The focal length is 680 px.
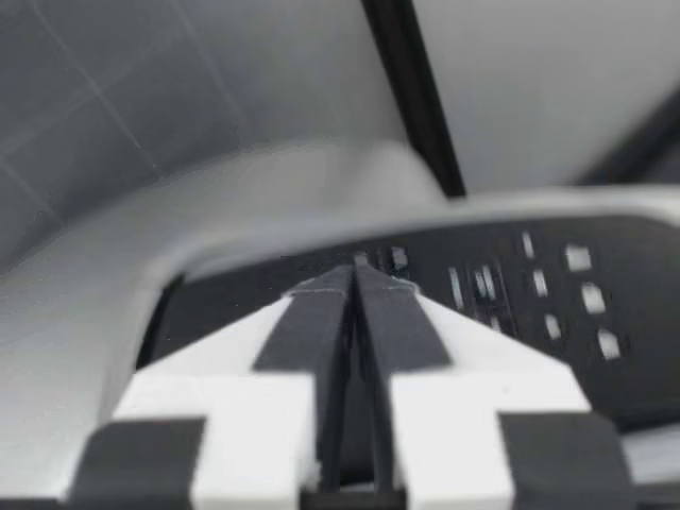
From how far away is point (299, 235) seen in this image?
0.24 m

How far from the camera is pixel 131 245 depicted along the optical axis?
0.878ft

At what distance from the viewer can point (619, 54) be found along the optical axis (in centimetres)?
52.6

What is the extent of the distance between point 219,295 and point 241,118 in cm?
15.1

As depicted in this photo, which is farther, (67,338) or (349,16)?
(349,16)

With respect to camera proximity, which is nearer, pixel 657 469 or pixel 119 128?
pixel 657 469

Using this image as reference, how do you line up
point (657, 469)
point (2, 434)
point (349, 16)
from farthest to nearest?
point (349, 16) > point (2, 434) > point (657, 469)

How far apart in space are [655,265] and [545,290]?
34mm

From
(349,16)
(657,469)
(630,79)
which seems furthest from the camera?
(630,79)

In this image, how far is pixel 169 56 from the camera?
30.8 centimetres

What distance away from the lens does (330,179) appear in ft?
0.88

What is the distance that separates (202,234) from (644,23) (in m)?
0.43

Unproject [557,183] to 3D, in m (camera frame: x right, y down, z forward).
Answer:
(0.160, -0.056, 0.555)

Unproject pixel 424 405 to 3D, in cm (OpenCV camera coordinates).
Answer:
(0.6, 1.4, 6.3)

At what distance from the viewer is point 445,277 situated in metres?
0.21

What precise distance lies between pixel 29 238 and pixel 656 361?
0.878 feet

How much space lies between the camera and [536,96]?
0.48 meters

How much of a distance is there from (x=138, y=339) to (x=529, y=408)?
0.626 feet

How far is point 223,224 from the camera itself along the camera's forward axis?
0.846ft

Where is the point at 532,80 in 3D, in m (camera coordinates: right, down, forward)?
(0.120, -0.119, 0.473)

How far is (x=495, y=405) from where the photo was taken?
0.06m

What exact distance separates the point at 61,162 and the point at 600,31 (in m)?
0.39

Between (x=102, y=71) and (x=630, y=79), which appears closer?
(x=102, y=71)
